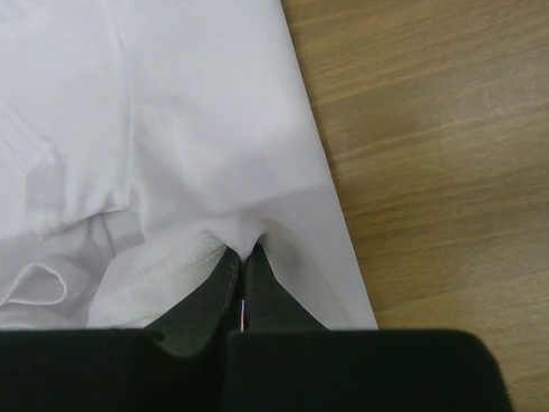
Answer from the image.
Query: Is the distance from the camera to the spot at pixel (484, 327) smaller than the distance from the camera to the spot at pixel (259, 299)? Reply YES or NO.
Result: NO
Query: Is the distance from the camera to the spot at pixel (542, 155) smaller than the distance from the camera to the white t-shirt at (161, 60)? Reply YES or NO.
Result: YES
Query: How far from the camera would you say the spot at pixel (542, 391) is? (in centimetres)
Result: 19.7
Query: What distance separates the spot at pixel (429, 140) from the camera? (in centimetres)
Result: 19.5
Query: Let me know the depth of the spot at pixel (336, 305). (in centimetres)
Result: 21.1
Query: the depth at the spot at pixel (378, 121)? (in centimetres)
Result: 19.9
